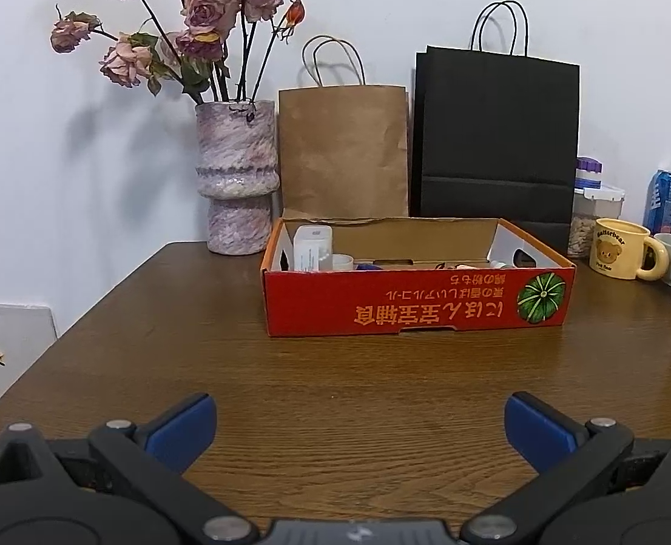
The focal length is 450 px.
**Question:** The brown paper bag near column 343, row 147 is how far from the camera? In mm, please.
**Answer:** The brown paper bag near column 343, row 147 sits about 692mm away.

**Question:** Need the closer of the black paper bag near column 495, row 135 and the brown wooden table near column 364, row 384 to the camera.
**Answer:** The brown wooden table, it seems.

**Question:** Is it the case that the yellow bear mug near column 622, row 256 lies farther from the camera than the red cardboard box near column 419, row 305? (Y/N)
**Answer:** Y

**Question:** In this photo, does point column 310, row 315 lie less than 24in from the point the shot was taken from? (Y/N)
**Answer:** Y

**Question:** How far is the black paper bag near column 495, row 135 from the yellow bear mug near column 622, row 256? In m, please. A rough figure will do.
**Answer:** roughly 0.27m

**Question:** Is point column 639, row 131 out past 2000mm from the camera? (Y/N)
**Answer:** N

